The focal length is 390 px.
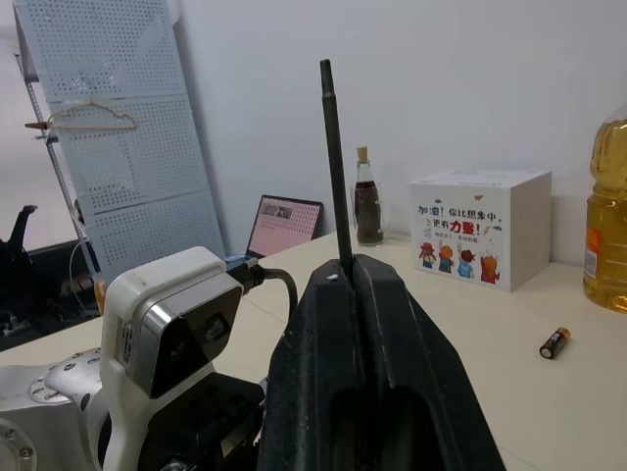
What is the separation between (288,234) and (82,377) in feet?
3.162

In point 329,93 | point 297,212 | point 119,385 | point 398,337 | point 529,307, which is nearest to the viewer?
point 398,337

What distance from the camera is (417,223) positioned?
0.634m

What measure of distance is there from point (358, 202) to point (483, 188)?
29.1cm

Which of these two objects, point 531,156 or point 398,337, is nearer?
point 398,337

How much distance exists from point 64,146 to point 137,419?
1.488 m

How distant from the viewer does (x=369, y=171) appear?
0.793 meters

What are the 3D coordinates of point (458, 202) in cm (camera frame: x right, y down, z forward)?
(22.0, -4.8, 56.7)

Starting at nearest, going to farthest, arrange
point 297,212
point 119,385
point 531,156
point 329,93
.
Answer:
1. point 329,93
2. point 119,385
3. point 531,156
4. point 297,212

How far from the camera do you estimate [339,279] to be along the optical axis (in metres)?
0.083

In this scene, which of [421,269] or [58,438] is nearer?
[58,438]

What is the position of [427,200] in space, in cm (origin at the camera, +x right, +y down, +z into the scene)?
(18.8, -5.5, 61.0)

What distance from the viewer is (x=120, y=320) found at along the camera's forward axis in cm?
14.0

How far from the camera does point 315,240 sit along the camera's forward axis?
889 mm

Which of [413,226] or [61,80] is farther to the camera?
[61,80]

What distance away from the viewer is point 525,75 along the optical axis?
0.575 m

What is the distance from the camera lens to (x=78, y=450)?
181mm

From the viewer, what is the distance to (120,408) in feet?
0.486

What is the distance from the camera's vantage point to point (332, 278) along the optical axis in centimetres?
8.4

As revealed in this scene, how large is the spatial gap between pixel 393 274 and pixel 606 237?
495 millimetres

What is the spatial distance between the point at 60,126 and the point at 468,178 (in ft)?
4.491

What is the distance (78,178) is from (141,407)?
1.475m

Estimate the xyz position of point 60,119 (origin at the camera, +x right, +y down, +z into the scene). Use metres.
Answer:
(-0.867, -0.405, 1.331)
